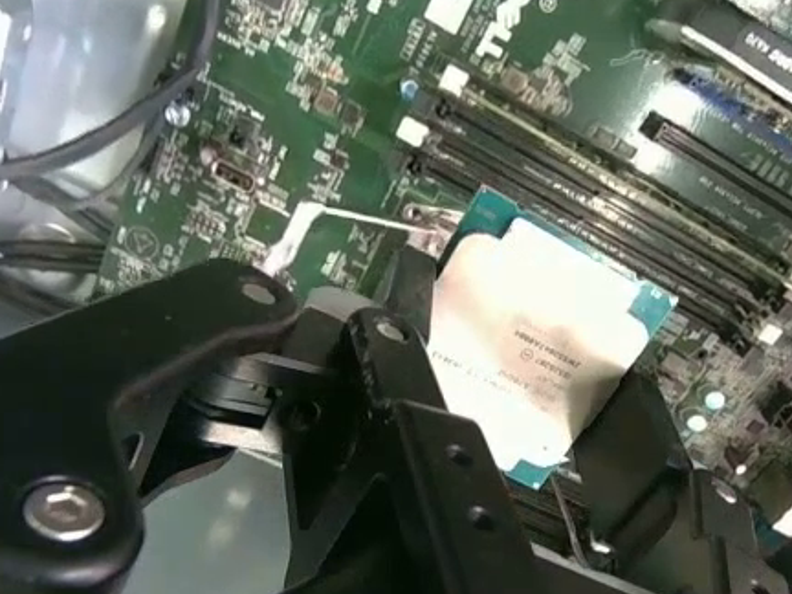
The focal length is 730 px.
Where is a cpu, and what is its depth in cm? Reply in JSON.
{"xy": [532, 351], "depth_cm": 14.5}
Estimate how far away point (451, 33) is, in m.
0.24
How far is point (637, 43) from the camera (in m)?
0.24
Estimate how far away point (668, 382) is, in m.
0.29
